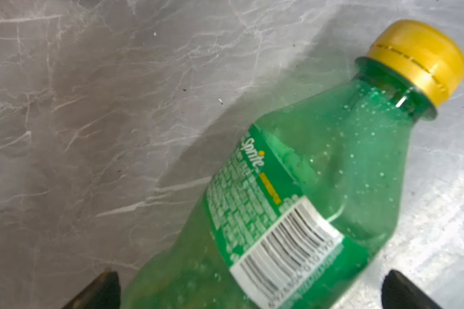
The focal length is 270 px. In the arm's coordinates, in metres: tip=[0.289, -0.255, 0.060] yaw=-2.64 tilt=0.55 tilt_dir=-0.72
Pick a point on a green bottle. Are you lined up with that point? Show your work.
Green bottle: pixel (292, 219)
Going straight down, the gripper lands at: (249, 289)
Offset right in the image ≈ 0.015 m
Offset up in the image ≈ 0.027 m
Image right, in the arm's axes = (cos(yaw), sin(yaw)) = (cos(-2.64), sin(-2.64)) = (-0.877, -0.481)
Image up, in the arm's axes = (-sin(yaw), cos(yaw)) = (0.481, -0.877)
Move = offset right × image right + offset up × image up = 0.015 × (-0.877, -0.481) + 0.027 × (0.481, -0.877) = (0.000, -0.031) m
Target = tip + move = (0.289, -0.255) + (0.000, -0.031) = (0.289, -0.286) m
Distance to move = √(0.000² + (-0.031)²) = 0.031 m
Lined up (within 0.02 m)? 0.031 ≥ 0.02, so no
